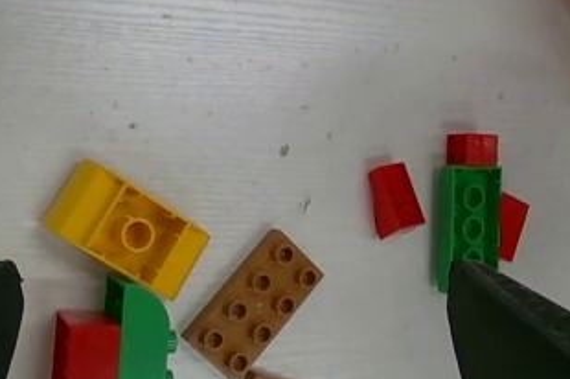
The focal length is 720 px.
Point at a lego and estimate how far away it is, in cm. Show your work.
Pixel: (252, 298)
Opposite edges: (208, 359), (300, 249)
Span in the image = √((300 − 208)² + (359 − 249)²) = 143 px
Actual span ≈ 6.2 cm
Depth = focal length × actual span ÷ span in the image = 720 × 6.2 ÷ 143 = 31.2 cm
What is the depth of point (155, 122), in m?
0.30
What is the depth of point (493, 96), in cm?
37.6
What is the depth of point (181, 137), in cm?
30.9
